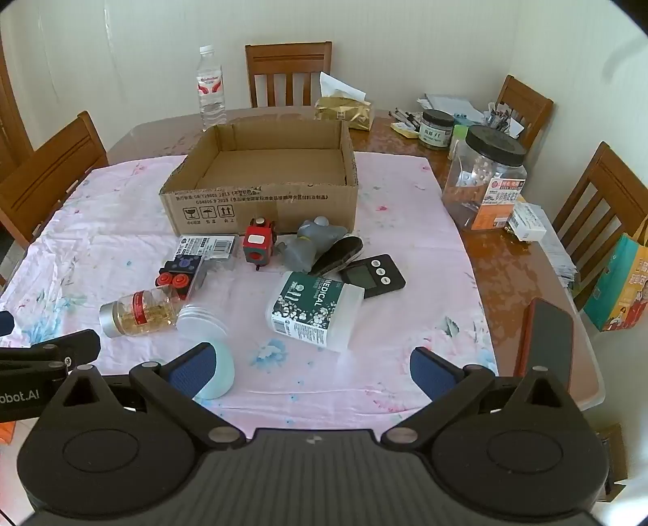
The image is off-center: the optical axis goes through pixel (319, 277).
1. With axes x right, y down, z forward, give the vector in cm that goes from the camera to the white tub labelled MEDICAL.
[0.1, 2.9, 27.2]
